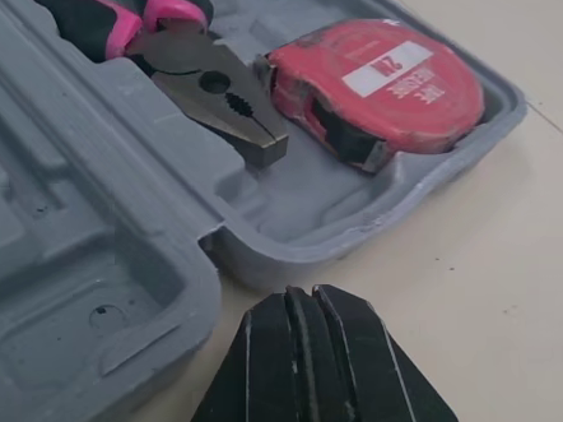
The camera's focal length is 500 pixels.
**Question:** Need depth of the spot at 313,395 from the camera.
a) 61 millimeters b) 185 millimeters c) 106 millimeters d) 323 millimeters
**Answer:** a)

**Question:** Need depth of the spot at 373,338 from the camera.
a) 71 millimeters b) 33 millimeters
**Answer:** a)

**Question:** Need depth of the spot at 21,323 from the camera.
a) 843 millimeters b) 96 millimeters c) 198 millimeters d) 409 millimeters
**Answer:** b)

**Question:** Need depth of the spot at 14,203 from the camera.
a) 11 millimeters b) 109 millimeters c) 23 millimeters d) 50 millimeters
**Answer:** b)

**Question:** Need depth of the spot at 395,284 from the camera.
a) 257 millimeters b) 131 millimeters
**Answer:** b)

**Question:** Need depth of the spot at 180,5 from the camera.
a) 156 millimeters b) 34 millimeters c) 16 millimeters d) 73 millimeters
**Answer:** a)

